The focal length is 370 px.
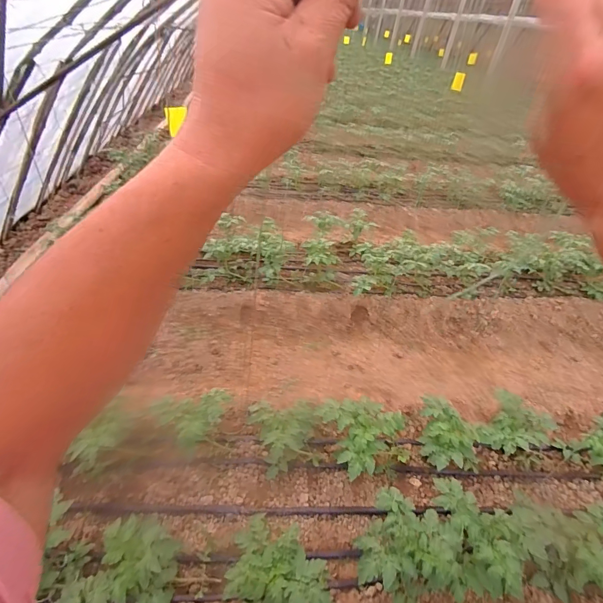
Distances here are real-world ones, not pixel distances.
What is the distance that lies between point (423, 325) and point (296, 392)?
109.7cm

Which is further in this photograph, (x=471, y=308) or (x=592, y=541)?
(x=471, y=308)

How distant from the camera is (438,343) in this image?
2459 mm

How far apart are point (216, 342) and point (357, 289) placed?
3.204 feet

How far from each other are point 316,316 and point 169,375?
0.99 m

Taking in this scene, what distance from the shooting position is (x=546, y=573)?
1.30 m

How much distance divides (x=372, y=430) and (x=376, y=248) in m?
1.51

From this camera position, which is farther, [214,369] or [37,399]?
[214,369]

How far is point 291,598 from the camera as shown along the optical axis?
1.04m

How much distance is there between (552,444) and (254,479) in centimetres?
148.9

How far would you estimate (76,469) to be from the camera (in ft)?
4.88

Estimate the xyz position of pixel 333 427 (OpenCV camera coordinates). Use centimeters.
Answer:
(15.0, 59.7, 173.0)

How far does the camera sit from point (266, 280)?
8.526ft

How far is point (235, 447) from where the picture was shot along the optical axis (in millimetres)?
1659

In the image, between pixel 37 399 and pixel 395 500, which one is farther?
pixel 395 500

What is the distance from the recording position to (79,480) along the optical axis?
147.5 cm

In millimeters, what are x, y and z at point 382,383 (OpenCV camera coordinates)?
(463, 469, 2081)

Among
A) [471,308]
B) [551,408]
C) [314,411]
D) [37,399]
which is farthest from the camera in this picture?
[471,308]

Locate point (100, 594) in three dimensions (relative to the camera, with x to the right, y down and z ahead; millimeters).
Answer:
(-599, 873, 1089)

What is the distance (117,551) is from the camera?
45.75 inches

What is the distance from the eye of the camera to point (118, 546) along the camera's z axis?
3.808 feet

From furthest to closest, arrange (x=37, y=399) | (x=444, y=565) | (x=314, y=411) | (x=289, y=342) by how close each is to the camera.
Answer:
(x=289, y=342), (x=314, y=411), (x=444, y=565), (x=37, y=399)

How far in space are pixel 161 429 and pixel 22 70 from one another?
1.67 meters
